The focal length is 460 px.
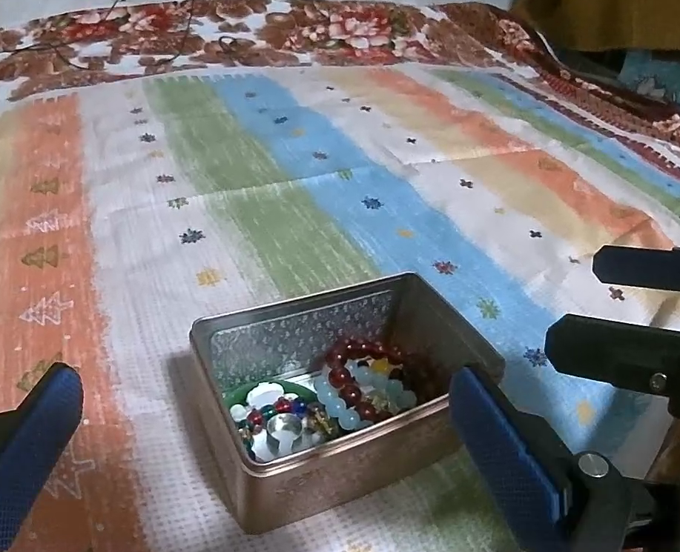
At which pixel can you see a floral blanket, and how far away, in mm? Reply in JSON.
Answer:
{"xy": [301, 27], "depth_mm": 989}

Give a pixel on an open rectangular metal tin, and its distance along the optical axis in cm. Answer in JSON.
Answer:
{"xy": [332, 476], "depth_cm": 18.9}

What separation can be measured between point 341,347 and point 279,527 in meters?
0.12

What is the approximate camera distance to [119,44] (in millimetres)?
811

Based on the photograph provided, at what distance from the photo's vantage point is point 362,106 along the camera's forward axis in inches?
27.31

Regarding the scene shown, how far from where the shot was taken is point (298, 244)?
40.0 centimetres

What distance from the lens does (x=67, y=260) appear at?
1.085 feet

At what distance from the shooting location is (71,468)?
0.20m

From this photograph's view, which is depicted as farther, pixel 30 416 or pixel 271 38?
pixel 271 38

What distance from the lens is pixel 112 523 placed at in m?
0.18

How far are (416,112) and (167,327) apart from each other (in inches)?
22.26

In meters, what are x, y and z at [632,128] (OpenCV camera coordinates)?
(0.712, -0.325, 0.882)

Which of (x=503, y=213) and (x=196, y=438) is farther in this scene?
(x=503, y=213)

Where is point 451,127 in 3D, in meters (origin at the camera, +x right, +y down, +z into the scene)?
(0.181, -0.226, 0.672)

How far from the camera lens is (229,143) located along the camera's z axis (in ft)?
1.77

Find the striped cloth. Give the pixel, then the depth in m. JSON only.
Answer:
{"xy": [182, 167], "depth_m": 0.477}

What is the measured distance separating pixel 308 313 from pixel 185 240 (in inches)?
6.95

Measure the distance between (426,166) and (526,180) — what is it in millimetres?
147

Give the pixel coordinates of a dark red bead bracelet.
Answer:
[351, 361]

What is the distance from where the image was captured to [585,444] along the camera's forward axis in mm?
268

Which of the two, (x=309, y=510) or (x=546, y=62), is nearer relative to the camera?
(x=309, y=510)
